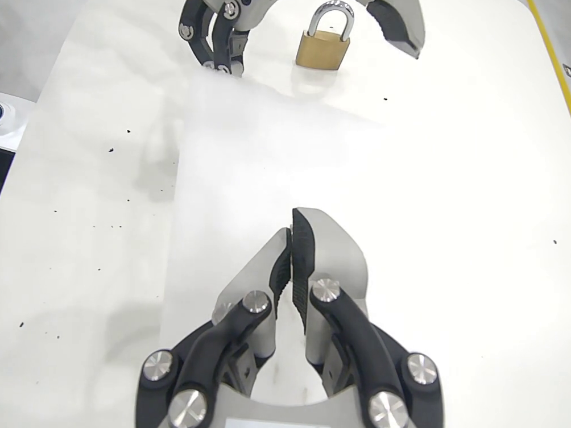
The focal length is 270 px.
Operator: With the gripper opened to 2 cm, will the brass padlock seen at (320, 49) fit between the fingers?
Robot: No.
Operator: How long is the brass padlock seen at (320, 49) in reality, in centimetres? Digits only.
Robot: 6.0
